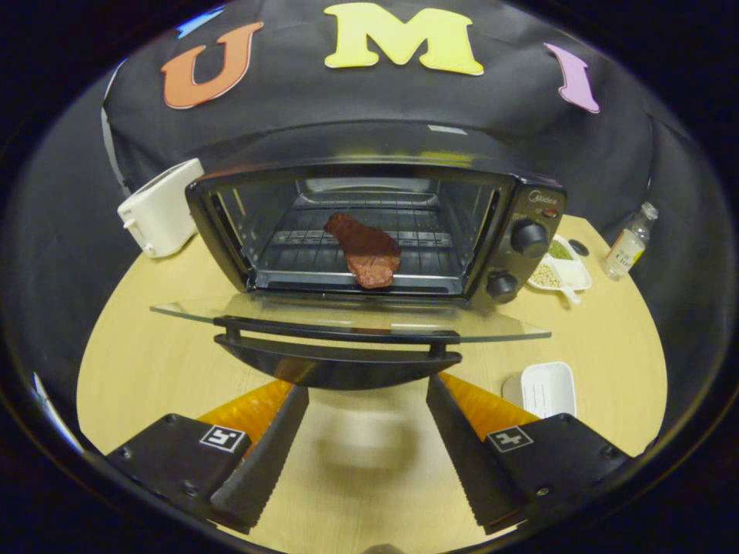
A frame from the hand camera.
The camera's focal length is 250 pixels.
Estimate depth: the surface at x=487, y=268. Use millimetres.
226 millimetres
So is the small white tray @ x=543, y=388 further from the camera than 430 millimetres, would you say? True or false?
False
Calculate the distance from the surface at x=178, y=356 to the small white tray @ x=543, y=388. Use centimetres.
45.4 centimetres
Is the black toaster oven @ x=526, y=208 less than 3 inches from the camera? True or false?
False
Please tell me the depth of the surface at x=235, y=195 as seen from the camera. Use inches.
8.9 inches
